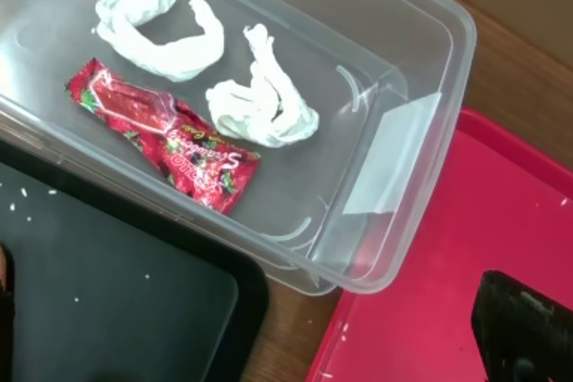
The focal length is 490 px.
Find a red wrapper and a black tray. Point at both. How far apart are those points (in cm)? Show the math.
Red wrapper: pixel (209, 167), depth: about 32.2 cm
Black tray: pixel (143, 297), depth: about 30.6 cm
Difference in the image plane: about 9.1 cm
Depth difference = 32.2 - 30.6 = 1.6 cm
Total distance = sqrt(difference in the image plane^2 + depth difference^2) = sqrt(9.1^2 + 1.6^2) = 9.2 cm
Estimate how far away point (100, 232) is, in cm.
31.0
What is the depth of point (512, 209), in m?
0.38
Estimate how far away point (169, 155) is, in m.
0.32
